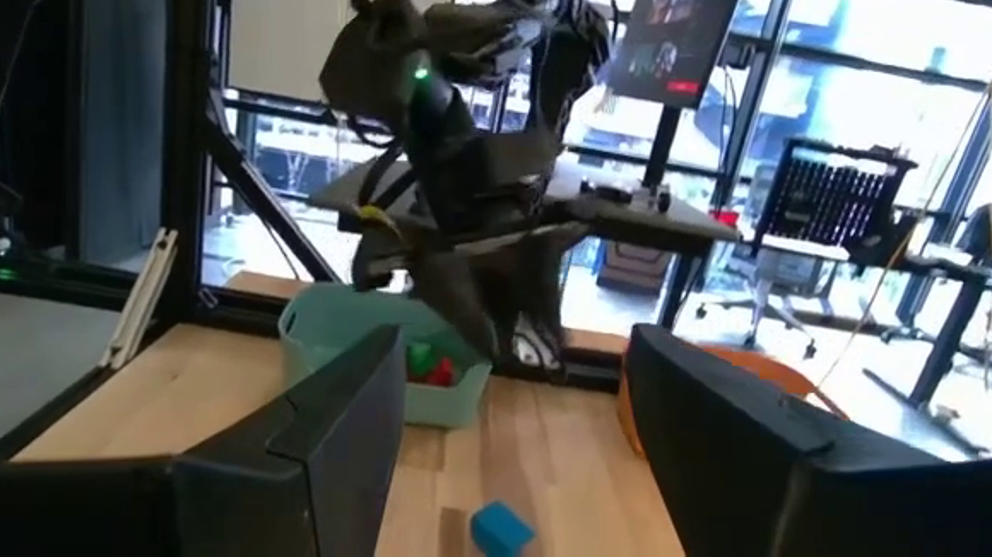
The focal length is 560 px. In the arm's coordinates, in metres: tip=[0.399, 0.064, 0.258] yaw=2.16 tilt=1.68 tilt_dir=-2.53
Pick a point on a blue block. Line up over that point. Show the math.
Blue block: at (501, 532)
Going straight down, the gripper lands: below the picture
Gap right in the picture ≈ 0.057 m
Gap up in the picture ≈ 0.227 m
Picture right, in the arm's axes = (cos(yaw), sin(yaw)) = (cos(2.16), sin(2.16)) = (-0.556, 0.831)
Picture up, in the arm's axes = (-sin(yaw), cos(yaw)) = (-0.831, -0.556)
Move = gap right · picture right + gap up · picture up = 0.057 · (-0.556, 0.831) + 0.227 · (-0.831, -0.556) = (-0.220, -0.079) m
Goal = tip + move = (0.399, 0.064) + (-0.220, -0.079) = (0.179, -0.015) m
Length of the move = √((-0.220)² + (-0.079)²) = 0.234 m
Already lined up (within 0.02 m)? 0.234 ≥ 0.02, so no
